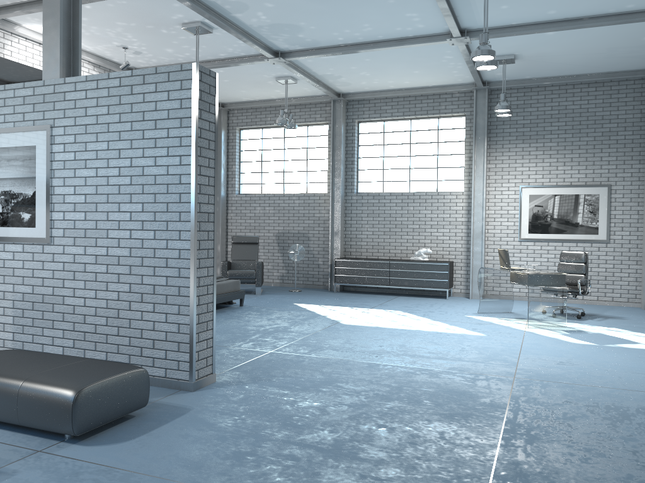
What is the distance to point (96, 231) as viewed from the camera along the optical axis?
4601mm

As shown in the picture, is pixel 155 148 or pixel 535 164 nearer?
pixel 155 148

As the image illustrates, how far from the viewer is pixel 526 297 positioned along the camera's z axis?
10.2 meters

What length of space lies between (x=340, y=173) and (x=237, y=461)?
28.4 ft

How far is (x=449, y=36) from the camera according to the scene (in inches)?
304

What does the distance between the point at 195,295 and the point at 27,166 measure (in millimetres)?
2005

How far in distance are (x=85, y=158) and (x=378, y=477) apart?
3444 mm

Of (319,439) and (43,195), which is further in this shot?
(43,195)

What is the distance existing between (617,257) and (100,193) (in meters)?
8.62

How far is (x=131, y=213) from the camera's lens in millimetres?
4460

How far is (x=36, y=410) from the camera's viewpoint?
10.6ft

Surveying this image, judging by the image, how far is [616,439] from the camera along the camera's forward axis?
340 centimetres

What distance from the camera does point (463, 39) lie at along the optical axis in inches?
299

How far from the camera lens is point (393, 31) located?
769 cm

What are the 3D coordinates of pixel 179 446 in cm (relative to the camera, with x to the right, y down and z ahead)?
(-82, 118, 319)

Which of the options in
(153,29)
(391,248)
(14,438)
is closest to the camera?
(14,438)

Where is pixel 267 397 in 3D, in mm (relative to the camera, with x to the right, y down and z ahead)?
(-410, 1160, 4158)

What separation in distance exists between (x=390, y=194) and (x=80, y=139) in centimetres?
734

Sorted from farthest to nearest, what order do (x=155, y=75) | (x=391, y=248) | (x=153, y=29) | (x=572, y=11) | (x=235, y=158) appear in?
(x=235, y=158) > (x=391, y=248) > (x=153, y=29) > (x=572, y=11) > (x=155, y=75)

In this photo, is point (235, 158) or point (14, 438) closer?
point (14, 438)

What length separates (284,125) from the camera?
33.3 ft

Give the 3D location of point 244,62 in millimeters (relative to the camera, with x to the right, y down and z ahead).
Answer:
(-1238, -2851, 8886)

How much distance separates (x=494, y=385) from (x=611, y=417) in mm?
947
